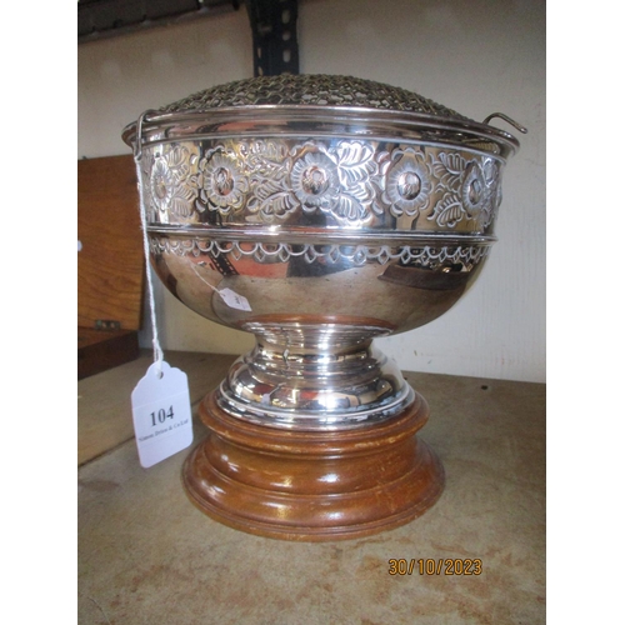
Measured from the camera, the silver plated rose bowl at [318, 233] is 340 mm away.
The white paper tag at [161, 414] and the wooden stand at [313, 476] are 85 mm apart.
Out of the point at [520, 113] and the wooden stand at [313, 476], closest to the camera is the wooden stand at [313, 476].
